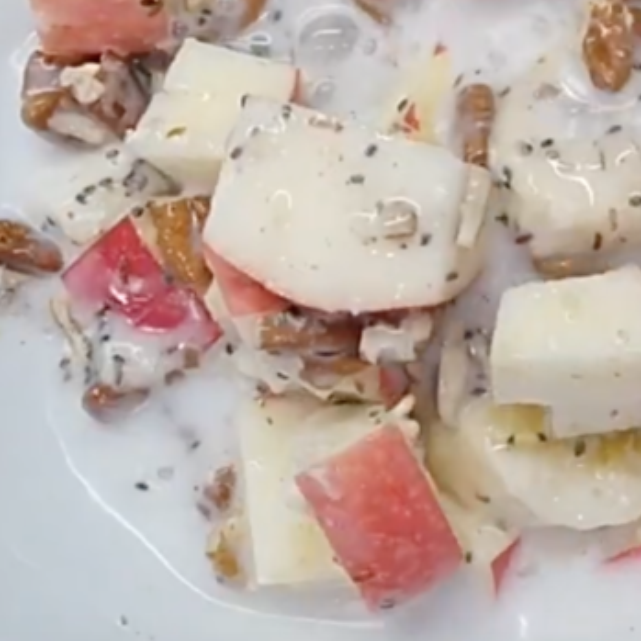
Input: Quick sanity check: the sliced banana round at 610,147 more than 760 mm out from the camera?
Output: no
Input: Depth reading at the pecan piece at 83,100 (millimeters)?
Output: 367 mm
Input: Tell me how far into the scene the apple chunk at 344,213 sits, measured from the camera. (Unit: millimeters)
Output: 347 mm
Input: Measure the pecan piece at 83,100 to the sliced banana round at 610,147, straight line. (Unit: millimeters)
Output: 71 mm
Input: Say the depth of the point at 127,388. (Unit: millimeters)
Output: 366 mm
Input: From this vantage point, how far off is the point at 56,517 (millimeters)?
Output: 368 mm
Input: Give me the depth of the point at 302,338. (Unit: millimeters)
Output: 347 mm
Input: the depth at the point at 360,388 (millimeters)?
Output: 352 mm
